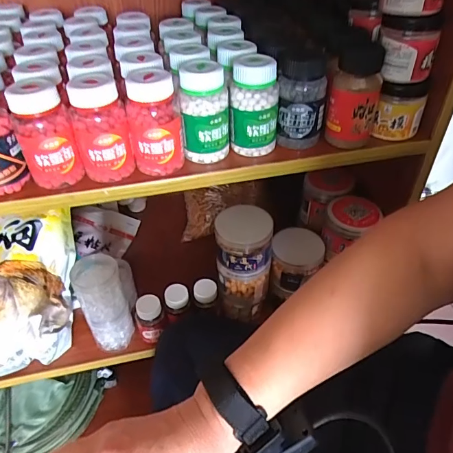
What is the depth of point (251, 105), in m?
0.418
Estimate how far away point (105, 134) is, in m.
0.384
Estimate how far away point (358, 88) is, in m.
0.422
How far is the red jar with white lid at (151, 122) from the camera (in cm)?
41.8
